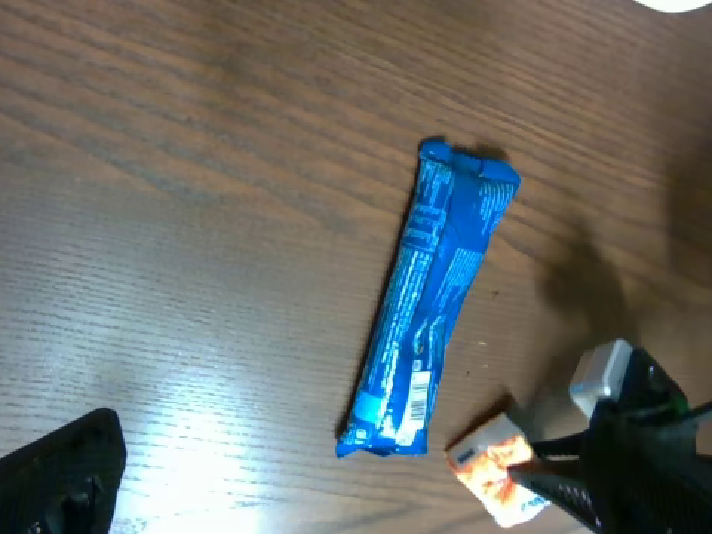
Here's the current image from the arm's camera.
distance camera the spot at pixel column 82, row 429
In centimetres, please. Roughly 8.7 cm.
Between the spot at pixel column 693, row 337 and the spot at pixel column 169, row 45, which is nearer the lens? The spot at pixel column 169, row 45.
How far does the spot at pixel column 460, row 398 lie from the point of view of this shot (centimetres)? Roughly 33.4 cm.
What's the camera's distance to the spot at pixel column 542, row 86 (centimetres)? Roughly 29.9 cm.
From the camera, how far is the spot at pixel column 205, row 402 (centimetres)? Roughly 28.3 cm.
So is the spot at pixel column 355, row 435 further from the camera than 13 cm, would you say? Yes.
